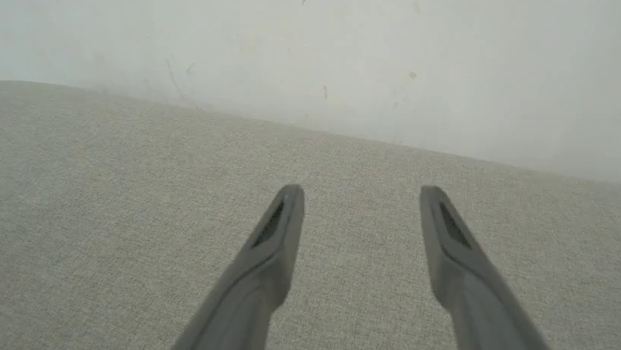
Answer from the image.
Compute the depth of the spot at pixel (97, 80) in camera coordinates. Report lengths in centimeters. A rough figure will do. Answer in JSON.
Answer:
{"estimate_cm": 72}
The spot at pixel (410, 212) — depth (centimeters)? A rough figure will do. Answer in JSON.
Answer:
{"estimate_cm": 31}
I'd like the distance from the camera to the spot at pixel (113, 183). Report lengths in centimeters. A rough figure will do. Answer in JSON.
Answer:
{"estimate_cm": 35}
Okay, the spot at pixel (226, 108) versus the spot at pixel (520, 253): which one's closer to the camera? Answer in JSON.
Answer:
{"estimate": "spot at pixel (520, 253)"}
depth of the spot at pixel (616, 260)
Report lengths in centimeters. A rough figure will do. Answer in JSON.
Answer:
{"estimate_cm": 26}
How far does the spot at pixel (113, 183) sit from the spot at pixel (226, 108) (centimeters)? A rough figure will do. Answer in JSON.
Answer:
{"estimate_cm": 32}
